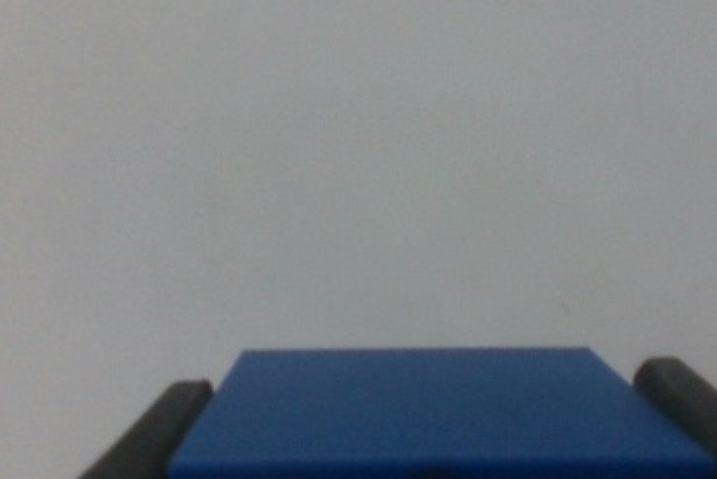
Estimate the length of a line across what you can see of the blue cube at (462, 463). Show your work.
Actual size ≈ 5.5 cm
Edges: (170, 463), (711, 463)
Size in the image = 711 - 170 = 541 px
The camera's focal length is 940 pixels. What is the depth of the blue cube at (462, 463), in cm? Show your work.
Depth = focal length · actual size / size in the image = 940 · 5.5 / 541 = 9.6 cm
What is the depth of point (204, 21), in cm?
27.8
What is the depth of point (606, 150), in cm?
28.0
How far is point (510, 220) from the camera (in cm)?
28.0
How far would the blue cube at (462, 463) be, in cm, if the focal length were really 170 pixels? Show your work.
Depth = focal length · actual size / size in the image = 170 · 5.5 / 541 = 1.7 cm
